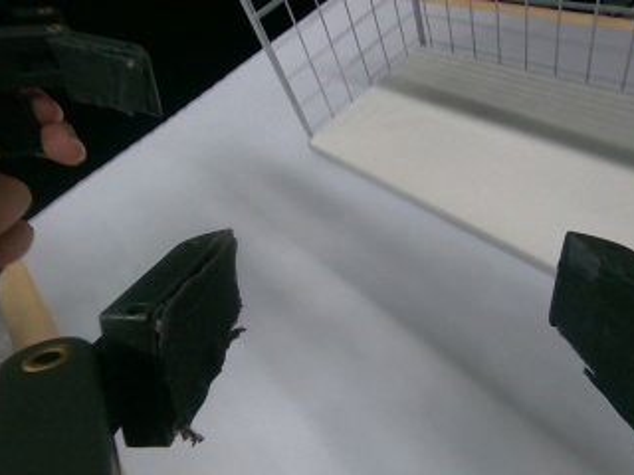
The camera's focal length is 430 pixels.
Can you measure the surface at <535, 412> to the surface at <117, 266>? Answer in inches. The distance is about 13.4 inches.
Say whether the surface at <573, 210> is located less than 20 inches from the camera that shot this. Yes
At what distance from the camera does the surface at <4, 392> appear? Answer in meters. It's 0.058 meters away.
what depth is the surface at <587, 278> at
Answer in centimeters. Roughly 8.1 centimeters from the viewpoint.
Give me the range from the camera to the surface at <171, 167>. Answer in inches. Roughly 17.9 inches.
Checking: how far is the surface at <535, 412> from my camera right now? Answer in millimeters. 204 millimeters or so.
